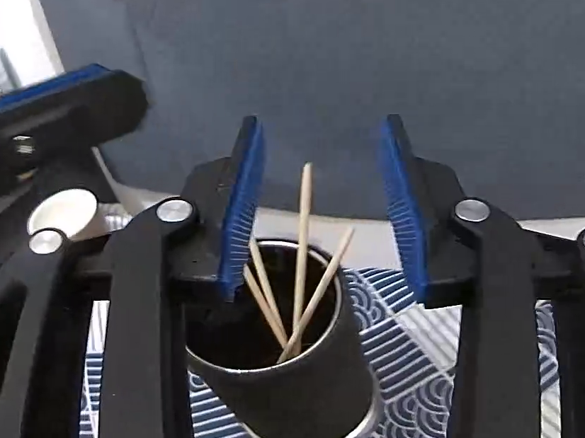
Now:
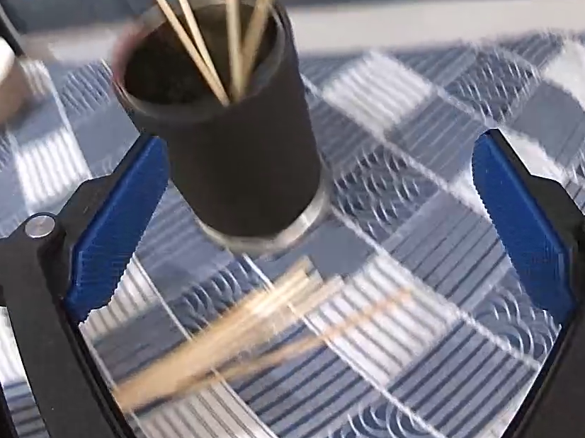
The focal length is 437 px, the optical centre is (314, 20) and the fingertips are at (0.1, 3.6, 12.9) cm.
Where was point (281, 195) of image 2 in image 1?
[328, 425]
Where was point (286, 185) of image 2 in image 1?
[334, 418]
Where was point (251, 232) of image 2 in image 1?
out of view
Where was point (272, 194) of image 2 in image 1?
[320, 424]
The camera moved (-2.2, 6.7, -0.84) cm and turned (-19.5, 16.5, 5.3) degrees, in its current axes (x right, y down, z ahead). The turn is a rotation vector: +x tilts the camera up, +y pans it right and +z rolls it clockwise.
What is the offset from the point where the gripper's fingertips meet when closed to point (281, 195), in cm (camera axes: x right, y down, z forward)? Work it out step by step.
Same point in image 1: (328, 425)
Lens distortion: too large to triangulate
Estimated depth ≈ 26.5 cm
Right of the camera ≈ -2.1 cm
Down from the camera ≈ 11.3 cm
Offset = (right, down, depth) - fingertips = (-2.1, 11.3, 26.5) - (0.1, 3.6, 12.9) = (-2.2, 7.7, 13.6) cm
Is that point where the fingertips would close? no
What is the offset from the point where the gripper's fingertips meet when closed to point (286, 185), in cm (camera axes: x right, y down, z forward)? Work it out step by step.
Same point in image 1: (334, 418)
Lens distortion: too large to triangulate
Estimated depth ≈ 26.3 cm
Right of the camera ≈ -1.8 cm
Down from the camera ≈ 10.4 cm
Offset = (right, down, depth) - fingertips = (-1.8, 10.4, 26.3) - (0.1, 3.6, 12.9) = (-1.9, 6.8, 13.4) cm
Is that point where the fingertips would close? no
